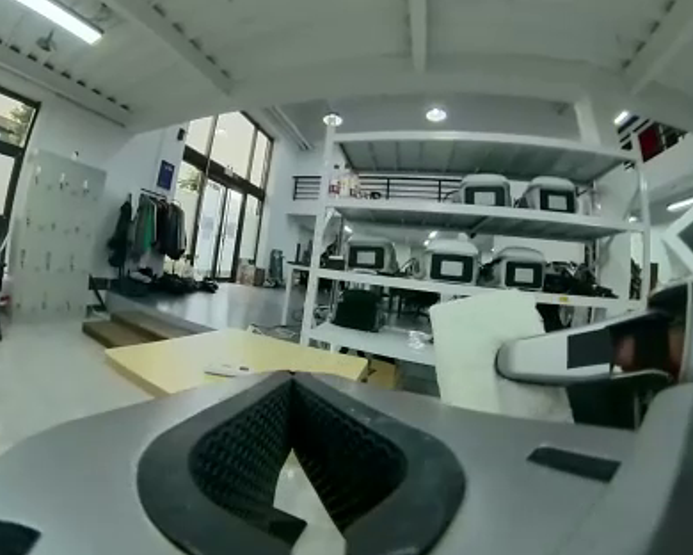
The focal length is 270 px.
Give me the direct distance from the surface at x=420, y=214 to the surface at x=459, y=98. Just about 16.6 feet.
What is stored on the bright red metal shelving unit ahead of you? The shelving is white, not red; it holds several grey-and-black cases.
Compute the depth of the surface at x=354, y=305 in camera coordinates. About 5.8 feet from the camera.
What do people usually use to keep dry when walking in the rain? An umbrella or a raincoat
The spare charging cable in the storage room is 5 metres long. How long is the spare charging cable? 5 metres
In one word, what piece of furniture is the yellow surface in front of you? Table
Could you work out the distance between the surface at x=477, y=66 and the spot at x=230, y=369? That's roughly 8.5 feet.
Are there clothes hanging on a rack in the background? Yes, there are.
